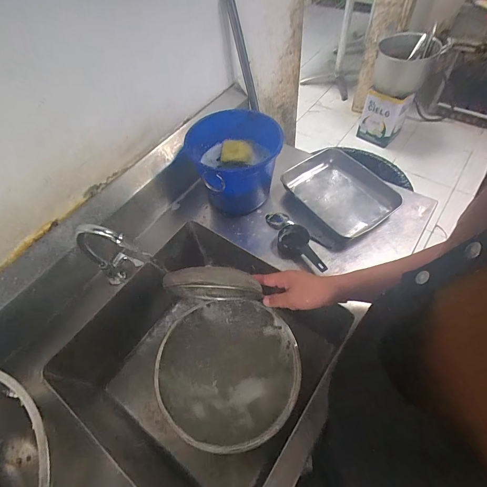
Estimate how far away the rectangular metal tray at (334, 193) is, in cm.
74.8
